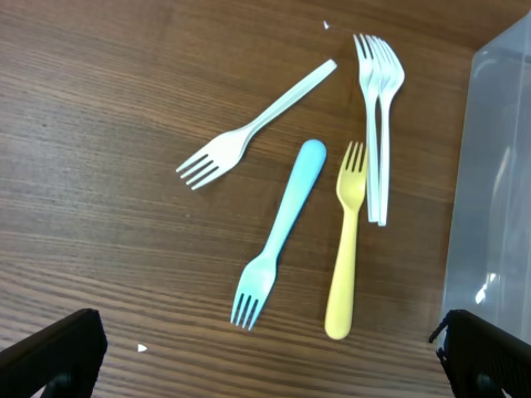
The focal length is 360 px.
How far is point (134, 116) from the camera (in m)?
0.275
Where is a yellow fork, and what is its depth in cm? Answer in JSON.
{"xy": [353, 170], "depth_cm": 30.4}
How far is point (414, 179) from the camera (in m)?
0.318
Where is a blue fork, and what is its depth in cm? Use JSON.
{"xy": [259, 272], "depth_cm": 27.9}
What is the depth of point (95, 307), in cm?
25.7
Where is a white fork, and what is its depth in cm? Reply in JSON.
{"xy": [215, 159], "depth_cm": 28.1}
